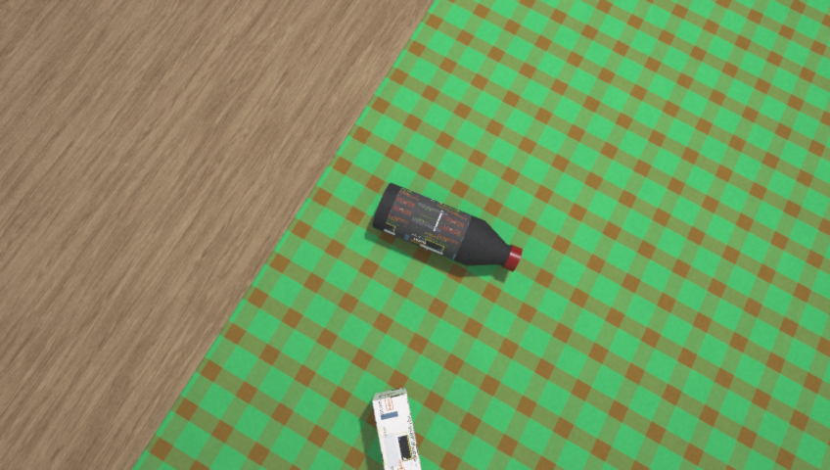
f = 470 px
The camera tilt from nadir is 12°.
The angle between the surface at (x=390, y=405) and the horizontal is 0°.
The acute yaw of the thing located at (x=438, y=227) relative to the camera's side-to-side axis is 22°.
